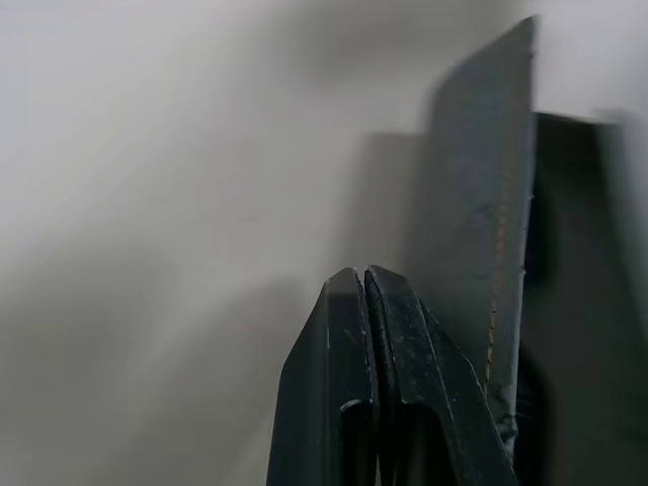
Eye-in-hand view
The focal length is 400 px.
* **camera range to the spot at pixel (x=308, y=274):** 12.9 centimeters
* **the spot at pixel (x=409, y=469) → the spot at pixel (x=308, y=274) length:** 7.6 centimeters
* **depth of the spot at pixel (x=347, y=358):** 6.3 centimeters
